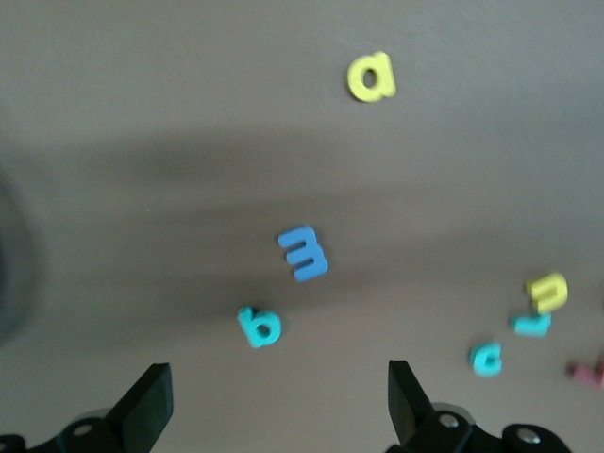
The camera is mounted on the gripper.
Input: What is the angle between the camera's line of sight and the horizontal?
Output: 71 degrees
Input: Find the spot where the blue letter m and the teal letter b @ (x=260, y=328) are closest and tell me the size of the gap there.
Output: 1.3 inches
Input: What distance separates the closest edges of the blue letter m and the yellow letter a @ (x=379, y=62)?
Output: 3.3 inches
